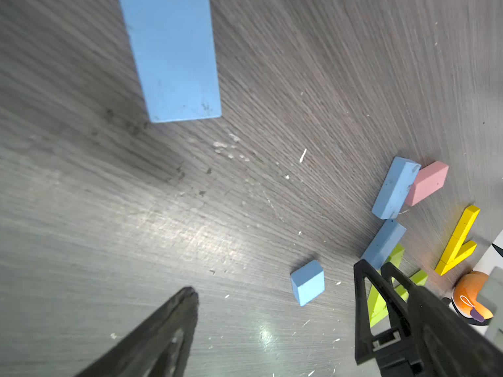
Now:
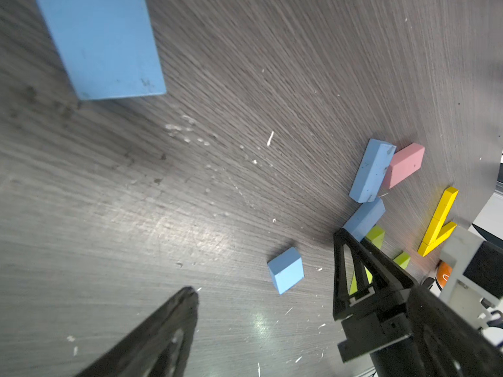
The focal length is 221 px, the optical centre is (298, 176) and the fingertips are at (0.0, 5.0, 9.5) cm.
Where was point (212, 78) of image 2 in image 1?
[257, 101]
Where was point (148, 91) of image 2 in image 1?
[206, 115]
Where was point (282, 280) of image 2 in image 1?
[304, 293]
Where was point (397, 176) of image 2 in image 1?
[420, 194]
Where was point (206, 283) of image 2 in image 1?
[234, 290]
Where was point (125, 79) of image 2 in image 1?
[189, 104]
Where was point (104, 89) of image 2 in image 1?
[172, 113]
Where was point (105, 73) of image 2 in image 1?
[174, 99]
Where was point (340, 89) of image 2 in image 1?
[370, 110]
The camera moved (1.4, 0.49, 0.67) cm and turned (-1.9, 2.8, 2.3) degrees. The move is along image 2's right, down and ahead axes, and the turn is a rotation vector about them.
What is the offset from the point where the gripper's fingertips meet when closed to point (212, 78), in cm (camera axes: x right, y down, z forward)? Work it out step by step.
In image 1: (257, 101)
Lens distortion: small
Without the rotation = (257, 101) rotated by (1.9, -2.8, -2.3) degrees = (242, 94)
Shift in x = 242 - 212 = 30 px
Pixels from centre = 242 - 298 = -56 px
Depth = (focal length * move right - pixels from centre * move ahead) / shift = (221 * 1.4 - (-56) * 0.67) / 30 = (309.4 - (-37.52)) / 30 = 346.92 / 30 = 11.6 cm
Right of the camera ~ -4.5 cm
Down from the camera ~ -4.8 cm
From the fingertips = (right, down, depth) - fingertips = (-4.5, -4.8, 11.6) - (0.0, 5.0, 9.5) = (-4.5, -9.8, 2.1) cm
Would closing now pinch that exact spot? no
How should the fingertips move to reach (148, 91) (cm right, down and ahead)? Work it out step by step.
In image 1: (206, 115)
Lens distortion: small
Without the rotation = (206, 115) rotated by (1.9, -2.8, -2.3) degrees = (189, 110)
Shift in x = 189 - 148 = 41 px
Pixels from centre = 189 - 298 = -109 px
Depth = (focal length * move right - pixels from centre * move ahead) / shift = (221 * 1.4 - (-109) * 0.67) / 41 = (309.4 - (-73.03)) / 41 = 382.43 / 41 = 9.3 cm
Right of the camera ~ -6.4 cm
Down from the camera ~ -3.3 cm
From the fingertips = (right, down, depth) - fingertips = (-6.4, -3.3, 9.3) - (0.0, 5.0, 9.5) = (-6.4, -8.3, -0.2) cm
Would closing now pinch that exact spot? no
